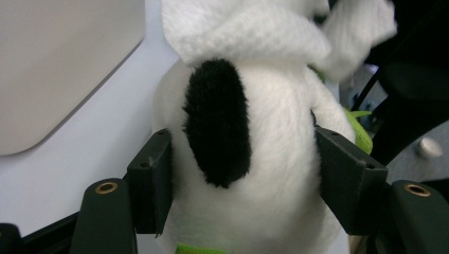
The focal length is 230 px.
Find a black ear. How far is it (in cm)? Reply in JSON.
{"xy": [215, 126], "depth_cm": 7.8}
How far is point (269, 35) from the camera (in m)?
0.10
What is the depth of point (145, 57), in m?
0.32
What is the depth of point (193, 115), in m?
0.09
